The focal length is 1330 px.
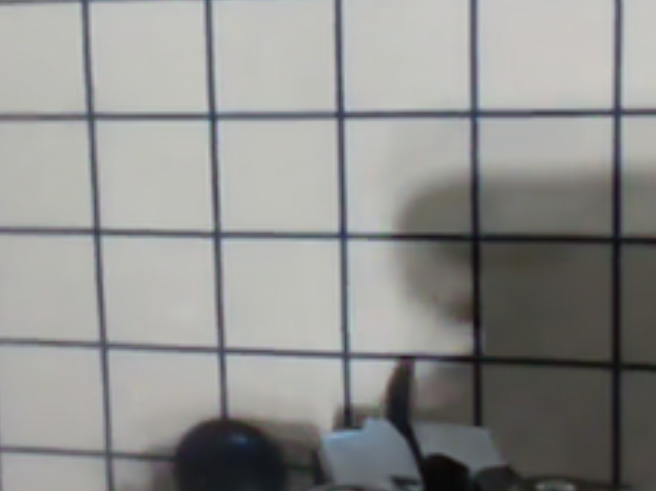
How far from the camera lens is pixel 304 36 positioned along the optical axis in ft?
0.790

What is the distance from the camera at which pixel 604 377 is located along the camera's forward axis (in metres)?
0.247

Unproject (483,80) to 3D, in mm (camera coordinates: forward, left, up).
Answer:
(239, -27, 29)

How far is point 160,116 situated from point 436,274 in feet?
0.193

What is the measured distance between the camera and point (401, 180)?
0.244 metres

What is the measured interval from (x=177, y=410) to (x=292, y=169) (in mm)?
53

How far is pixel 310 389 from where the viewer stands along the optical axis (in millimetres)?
255

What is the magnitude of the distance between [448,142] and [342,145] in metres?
0.019

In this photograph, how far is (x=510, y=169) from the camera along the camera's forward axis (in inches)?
9.51

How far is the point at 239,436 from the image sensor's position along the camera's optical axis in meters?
0.256

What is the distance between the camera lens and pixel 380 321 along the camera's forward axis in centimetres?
25.1

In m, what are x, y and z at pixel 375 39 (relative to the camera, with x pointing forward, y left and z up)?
(0.239, -0.008, 0.037)

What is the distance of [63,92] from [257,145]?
0.127 feet

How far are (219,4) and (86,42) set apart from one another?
27 millimetres

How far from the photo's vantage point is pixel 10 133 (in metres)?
0.252

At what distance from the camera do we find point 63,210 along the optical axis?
0.254 metres

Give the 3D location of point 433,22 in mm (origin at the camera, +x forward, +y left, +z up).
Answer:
(237, -19, 40)
